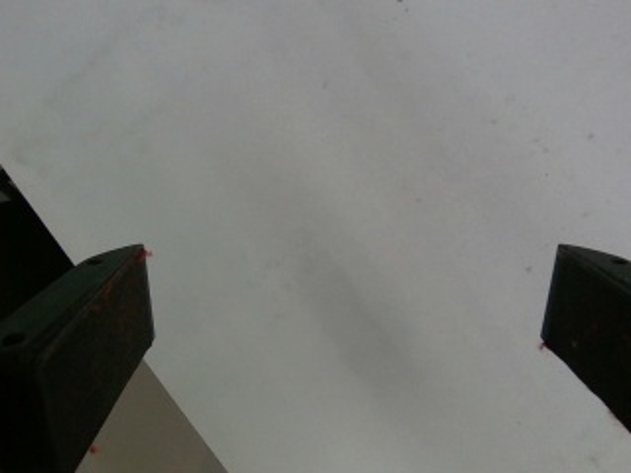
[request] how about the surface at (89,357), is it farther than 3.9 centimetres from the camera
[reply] yes
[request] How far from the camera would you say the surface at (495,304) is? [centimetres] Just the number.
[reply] 21.5
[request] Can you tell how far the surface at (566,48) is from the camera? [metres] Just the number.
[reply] 0.204
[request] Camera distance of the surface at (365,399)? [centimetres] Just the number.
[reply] 22.1
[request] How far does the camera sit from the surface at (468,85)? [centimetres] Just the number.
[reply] 20.6
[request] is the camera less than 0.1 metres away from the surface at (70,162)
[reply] no
